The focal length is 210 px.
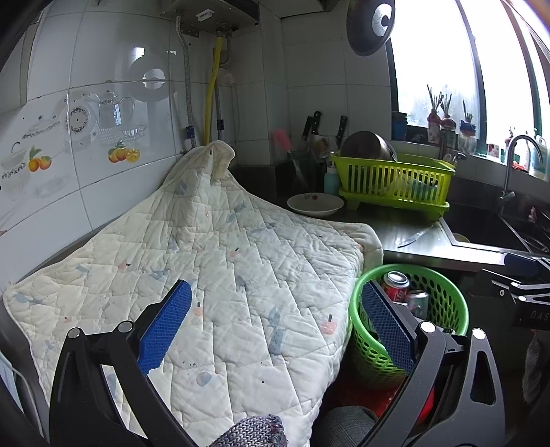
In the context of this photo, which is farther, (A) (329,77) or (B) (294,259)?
(A) (329,77)

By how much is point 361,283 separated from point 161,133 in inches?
25.99

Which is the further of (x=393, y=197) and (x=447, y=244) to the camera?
(x=393, y=197)

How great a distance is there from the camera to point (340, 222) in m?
0.563

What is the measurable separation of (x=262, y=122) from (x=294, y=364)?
2.603 ft

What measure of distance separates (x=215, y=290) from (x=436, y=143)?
3.396 feet

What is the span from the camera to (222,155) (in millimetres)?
558

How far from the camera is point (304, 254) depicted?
0.458 m

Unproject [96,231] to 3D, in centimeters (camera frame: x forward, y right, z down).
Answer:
(37.4, -43.3, 2.3)

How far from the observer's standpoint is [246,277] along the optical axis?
15.56 inches

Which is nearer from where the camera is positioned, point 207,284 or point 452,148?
point 207,284

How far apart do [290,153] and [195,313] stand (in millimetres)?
692

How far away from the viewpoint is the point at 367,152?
599mm

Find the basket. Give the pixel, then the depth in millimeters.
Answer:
(443, 303), 354 millimeters

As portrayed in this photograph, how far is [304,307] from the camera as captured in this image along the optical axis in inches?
12.62

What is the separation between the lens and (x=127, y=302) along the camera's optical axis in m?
0.319

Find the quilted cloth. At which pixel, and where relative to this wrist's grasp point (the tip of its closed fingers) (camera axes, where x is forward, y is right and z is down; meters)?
[213, 268], offset (0.297, -0.133, 0.063)

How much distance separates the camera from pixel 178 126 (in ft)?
1.881

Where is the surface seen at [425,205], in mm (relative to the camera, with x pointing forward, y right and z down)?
(552, 469, -54)
